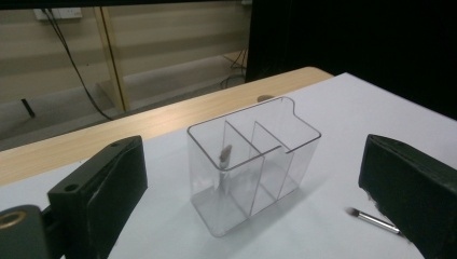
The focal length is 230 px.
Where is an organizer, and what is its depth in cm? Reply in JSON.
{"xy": [252, 146], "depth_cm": 20.6}
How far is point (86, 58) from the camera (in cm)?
119.9
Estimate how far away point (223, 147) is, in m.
0.243
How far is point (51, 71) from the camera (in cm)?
112.1
